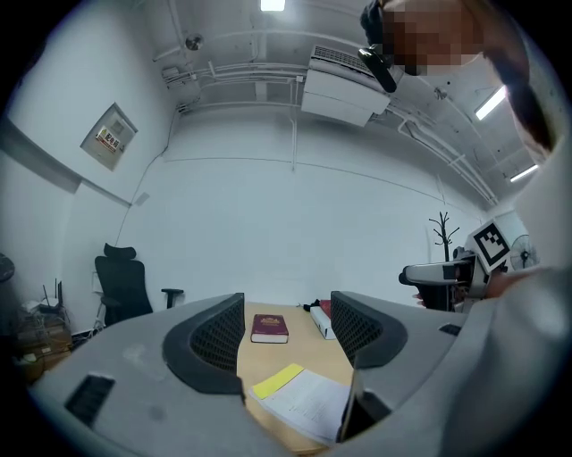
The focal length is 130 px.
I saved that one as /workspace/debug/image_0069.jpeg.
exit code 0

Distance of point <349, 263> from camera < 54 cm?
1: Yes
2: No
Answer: 2: No
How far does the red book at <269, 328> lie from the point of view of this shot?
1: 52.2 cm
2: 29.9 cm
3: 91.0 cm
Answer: 1: 52.2 cm
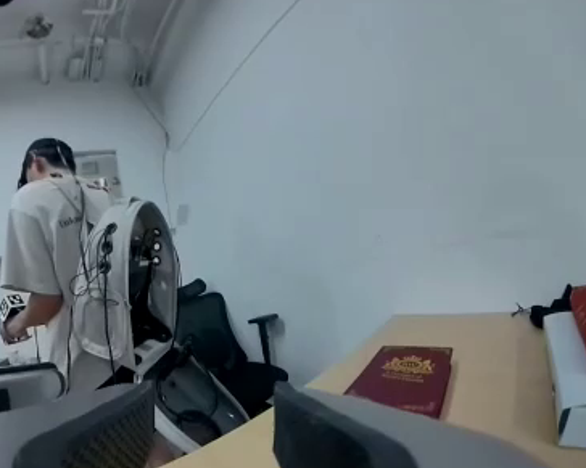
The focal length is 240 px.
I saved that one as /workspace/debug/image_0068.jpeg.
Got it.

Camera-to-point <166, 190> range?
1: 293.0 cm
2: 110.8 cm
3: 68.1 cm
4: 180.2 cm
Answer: 4: 180.2 cm
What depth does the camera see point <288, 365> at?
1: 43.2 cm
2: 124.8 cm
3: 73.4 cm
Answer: 2: 124.8 cm
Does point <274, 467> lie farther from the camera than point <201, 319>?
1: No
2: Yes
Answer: 1: No
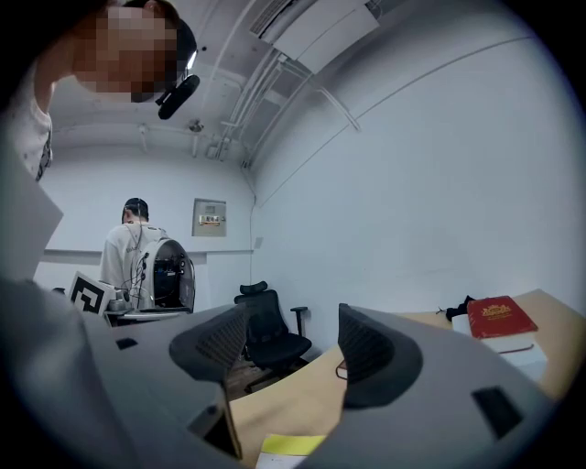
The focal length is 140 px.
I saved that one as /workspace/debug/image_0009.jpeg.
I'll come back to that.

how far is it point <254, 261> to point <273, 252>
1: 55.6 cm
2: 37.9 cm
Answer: 2: 37.9 cm
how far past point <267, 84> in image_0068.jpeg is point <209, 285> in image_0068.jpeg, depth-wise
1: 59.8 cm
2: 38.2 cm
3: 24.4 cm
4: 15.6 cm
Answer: 1: 59.8 cm
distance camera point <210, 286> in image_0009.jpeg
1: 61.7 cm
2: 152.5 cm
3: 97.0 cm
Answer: 2: 152.5 cm
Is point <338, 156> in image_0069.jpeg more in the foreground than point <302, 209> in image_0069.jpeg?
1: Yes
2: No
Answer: 2: No
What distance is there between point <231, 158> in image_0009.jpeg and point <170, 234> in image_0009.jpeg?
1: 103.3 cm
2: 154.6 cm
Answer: 2: 154.6 cm
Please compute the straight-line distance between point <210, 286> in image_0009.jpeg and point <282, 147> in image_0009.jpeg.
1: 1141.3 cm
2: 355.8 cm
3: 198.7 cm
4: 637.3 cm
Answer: 3: 198.7 cm
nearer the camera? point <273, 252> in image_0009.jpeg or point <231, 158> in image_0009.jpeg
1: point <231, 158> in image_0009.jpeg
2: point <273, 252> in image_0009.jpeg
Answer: 2: point <273, 252> in image_0009.jpeg
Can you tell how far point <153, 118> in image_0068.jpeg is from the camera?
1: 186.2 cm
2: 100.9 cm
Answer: 1: 186.2 cm
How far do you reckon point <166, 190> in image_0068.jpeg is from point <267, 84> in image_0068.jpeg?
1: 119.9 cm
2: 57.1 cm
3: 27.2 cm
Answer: 1: 119.9 cm
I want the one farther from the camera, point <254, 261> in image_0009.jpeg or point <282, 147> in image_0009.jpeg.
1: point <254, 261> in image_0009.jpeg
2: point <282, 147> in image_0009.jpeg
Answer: 1: point <254, 261> in image_0009.jpeg
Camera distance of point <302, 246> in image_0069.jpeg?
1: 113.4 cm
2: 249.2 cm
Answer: 1: 113.4 cm
